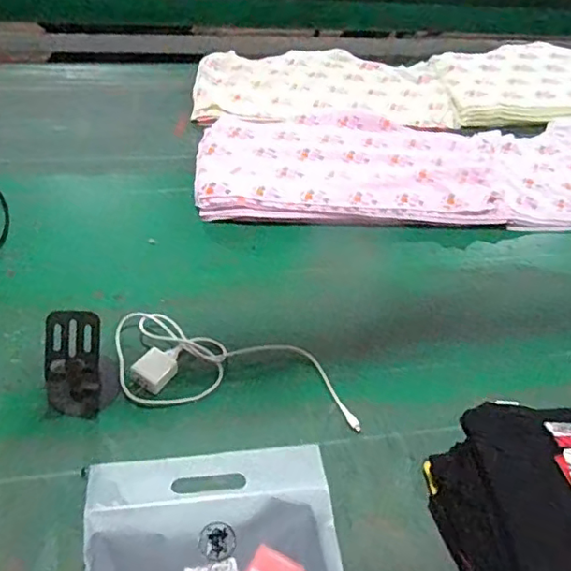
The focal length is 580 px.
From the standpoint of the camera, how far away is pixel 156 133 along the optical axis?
1011mm

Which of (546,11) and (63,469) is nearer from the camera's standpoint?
(63,469)

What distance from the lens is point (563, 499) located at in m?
0.52

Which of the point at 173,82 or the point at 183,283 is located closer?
the point at 183,283

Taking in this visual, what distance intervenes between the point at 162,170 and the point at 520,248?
589mm

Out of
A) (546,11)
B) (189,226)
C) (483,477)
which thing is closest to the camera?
(483,477)

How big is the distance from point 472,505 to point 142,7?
1.63 metres

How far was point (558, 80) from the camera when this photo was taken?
1.18m

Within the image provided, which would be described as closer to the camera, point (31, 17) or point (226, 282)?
point (226, 282)

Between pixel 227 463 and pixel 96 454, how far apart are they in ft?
0.47

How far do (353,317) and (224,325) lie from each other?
0.606ft

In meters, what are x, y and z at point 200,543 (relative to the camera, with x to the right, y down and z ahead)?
(-0.081, 0.248, 0.554)

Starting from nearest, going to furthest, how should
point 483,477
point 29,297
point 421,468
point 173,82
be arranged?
point 483,477
point 421,468
point 29,297
point 173,82

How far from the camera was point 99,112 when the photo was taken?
1.05m

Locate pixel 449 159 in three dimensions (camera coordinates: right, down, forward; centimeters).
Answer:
(27.6, -21.2, 96.8)

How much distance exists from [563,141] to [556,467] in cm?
74.1

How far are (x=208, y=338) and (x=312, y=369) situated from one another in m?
0.14

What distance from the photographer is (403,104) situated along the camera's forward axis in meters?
1.11

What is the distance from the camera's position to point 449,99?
44.40 inches

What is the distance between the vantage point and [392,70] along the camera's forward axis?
47.03 inches

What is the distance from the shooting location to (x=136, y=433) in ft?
2.12

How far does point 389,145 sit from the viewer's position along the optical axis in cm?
98.6

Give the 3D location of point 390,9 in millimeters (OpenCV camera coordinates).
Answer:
(328, -858, 1792)
